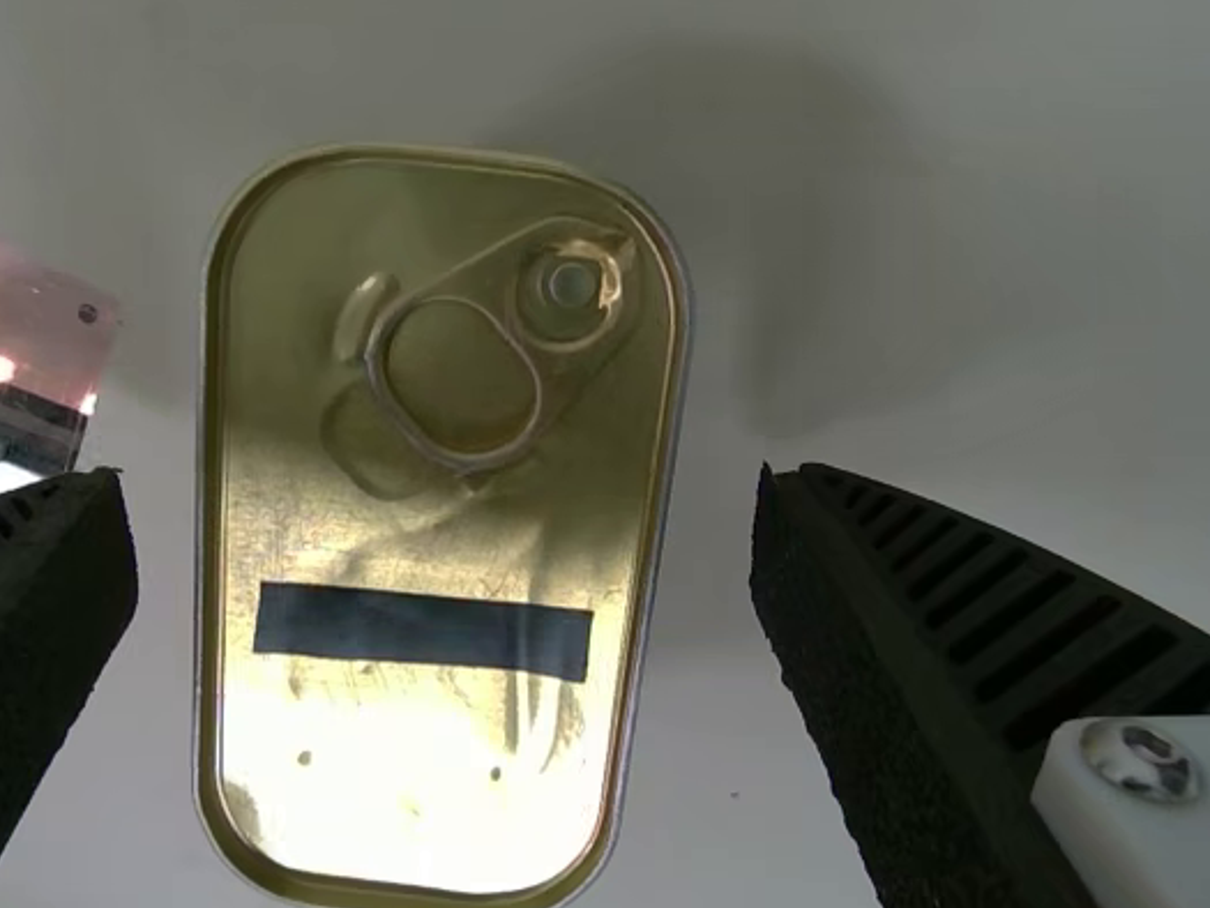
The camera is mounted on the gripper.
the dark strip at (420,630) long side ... 42 mm
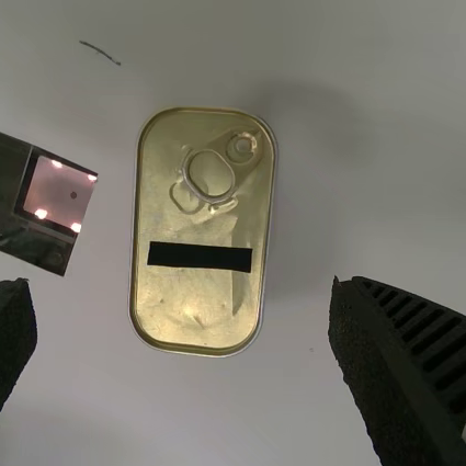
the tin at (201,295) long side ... 99 mm
